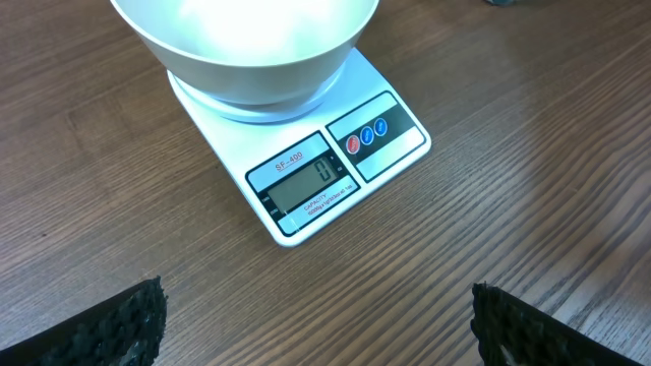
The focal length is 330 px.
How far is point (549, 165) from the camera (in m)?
0.299
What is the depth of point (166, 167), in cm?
25.4
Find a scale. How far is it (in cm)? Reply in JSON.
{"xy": [312, 150], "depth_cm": 25.0}
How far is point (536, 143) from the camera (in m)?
0.306
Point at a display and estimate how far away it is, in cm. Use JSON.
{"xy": [299, 187], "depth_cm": 24.0}
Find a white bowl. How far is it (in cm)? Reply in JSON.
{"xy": [254, 50], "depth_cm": 25.7}
